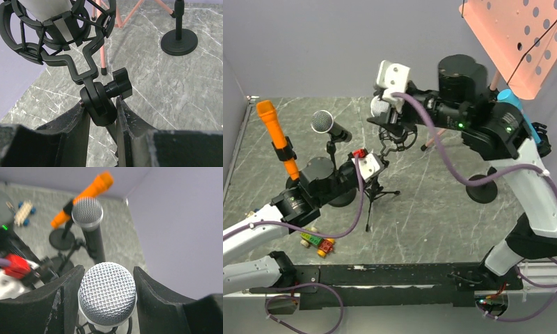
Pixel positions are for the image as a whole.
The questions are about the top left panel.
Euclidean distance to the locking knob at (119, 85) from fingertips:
0.05 metres
